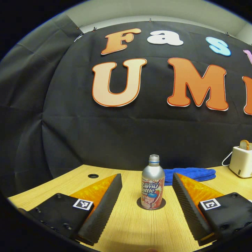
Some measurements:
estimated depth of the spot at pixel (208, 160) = 0.463 m
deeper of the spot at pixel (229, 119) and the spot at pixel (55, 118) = the spot at pixel (55, 118)
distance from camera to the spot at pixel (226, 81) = 0.385 m
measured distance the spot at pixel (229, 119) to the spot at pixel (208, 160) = 0.291 m
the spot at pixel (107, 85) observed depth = 0.510 m
